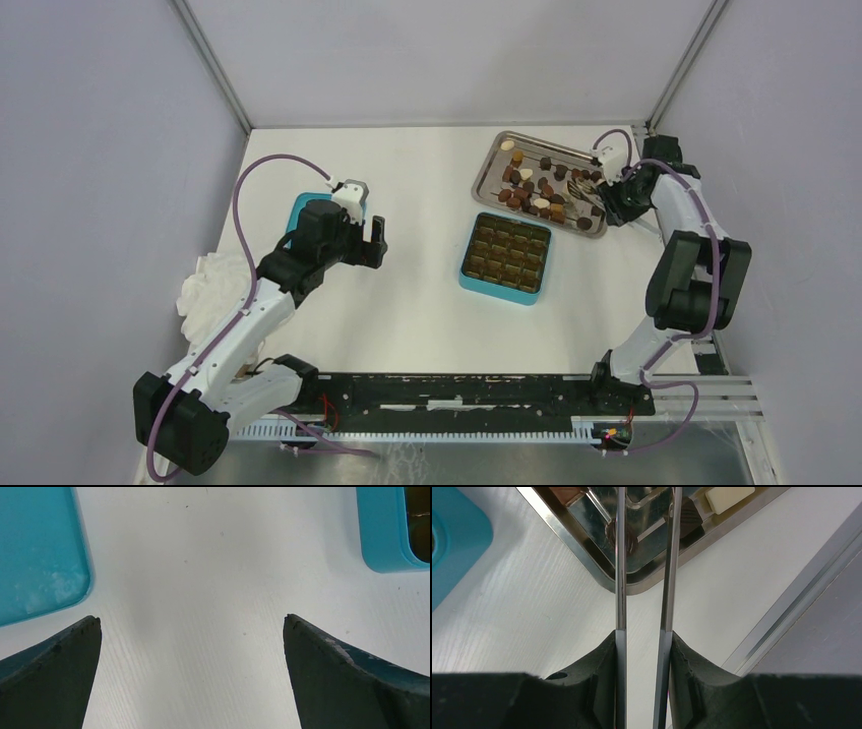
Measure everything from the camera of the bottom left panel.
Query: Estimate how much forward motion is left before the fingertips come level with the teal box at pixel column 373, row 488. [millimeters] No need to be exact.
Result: 172mm
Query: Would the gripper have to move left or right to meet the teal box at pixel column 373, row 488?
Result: right
